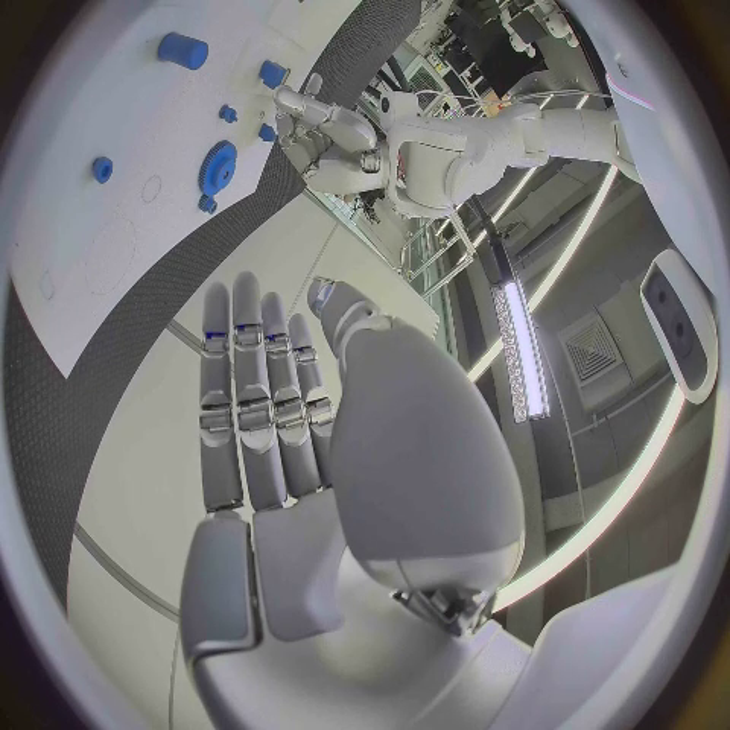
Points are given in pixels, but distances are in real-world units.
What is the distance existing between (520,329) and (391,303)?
2.933 ft

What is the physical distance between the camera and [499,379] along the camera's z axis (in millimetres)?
2029

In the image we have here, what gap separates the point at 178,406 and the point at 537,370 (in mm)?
1335

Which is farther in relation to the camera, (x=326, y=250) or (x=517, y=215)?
(x=517, y=215)

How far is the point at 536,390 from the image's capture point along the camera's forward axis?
1.526 feet

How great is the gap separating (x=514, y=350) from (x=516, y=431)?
1684mm

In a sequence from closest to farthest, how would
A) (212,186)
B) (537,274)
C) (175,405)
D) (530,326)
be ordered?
1. (212,186)
2. (530,326)
3. (175,405)
4. (537,274)

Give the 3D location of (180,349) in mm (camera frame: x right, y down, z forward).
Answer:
(-761, -53, 687)

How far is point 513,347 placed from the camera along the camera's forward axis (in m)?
0.54

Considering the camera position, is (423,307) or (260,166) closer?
(260,166)

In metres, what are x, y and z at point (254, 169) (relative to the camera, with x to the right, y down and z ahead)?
(-0.185, -0.280, 0.279)

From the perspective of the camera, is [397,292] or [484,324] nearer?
[397,292]

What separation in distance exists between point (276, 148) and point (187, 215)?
0.21 meters

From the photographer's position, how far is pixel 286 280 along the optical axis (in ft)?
3.85

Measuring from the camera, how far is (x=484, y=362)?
1.50 m

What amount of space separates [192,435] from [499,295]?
1307 millimetres

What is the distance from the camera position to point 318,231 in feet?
4.03

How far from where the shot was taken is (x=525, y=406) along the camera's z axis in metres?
0.48

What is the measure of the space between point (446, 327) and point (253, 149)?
9.586 ft

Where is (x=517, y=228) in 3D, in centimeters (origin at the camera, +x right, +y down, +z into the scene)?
(278.6, -190.2, 266.4)

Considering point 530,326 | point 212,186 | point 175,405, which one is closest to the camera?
point 212,186

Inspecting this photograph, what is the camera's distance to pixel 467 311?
276.6 cm

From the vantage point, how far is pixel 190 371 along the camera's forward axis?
28.52 inches
